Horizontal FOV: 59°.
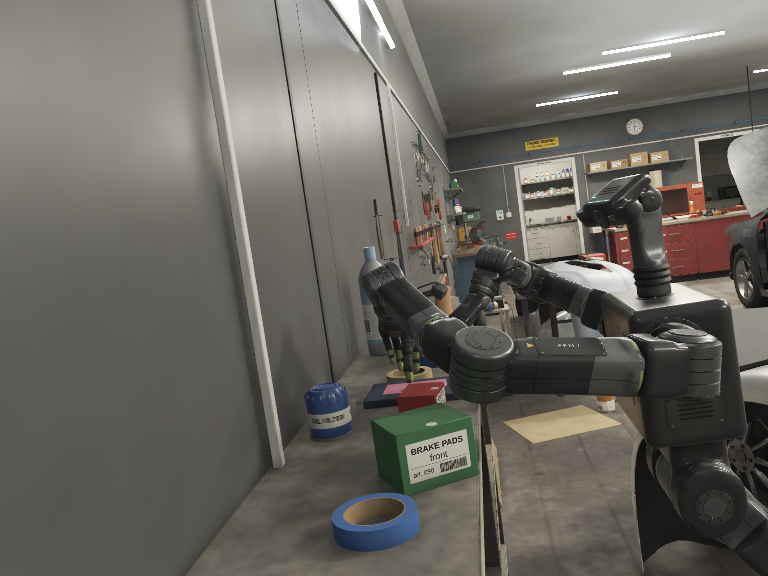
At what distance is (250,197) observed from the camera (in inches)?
46.12

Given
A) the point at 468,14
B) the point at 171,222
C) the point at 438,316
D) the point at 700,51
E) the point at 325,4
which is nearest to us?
the point at 171,222

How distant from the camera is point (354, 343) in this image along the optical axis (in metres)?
1.900

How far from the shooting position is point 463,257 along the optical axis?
9018mm

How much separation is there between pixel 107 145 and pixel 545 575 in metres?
2.496

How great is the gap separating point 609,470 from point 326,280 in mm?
2514

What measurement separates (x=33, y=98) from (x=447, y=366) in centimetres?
68.1

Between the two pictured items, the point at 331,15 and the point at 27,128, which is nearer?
the point at 27,128

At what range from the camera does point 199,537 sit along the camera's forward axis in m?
0.822

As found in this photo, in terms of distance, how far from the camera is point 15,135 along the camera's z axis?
58.0 cm

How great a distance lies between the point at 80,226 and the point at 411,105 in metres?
4.816

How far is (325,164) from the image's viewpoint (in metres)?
1.820

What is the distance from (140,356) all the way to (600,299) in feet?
3.609

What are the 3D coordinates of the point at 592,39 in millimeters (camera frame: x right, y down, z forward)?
(2005, -2390, 6477)

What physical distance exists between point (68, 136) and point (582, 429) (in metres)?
4.009

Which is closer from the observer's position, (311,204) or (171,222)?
(171,222)

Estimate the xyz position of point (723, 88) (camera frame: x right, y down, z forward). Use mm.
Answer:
(5909, -3472, 11723)

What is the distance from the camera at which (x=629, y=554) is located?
2716 mm

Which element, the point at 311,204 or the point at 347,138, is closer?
the point at 311,204

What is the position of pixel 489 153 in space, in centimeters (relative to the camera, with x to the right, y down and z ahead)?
(196.8, -250.9, 1256.3)

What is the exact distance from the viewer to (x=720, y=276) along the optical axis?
31.336ft

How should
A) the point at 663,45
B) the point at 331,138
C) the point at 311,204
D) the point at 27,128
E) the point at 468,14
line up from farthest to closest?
the point at 663,45
the point at 468,14
the point at 331,138
the point at 311,204
the point at 27,128

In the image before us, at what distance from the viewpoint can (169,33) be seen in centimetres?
92.3
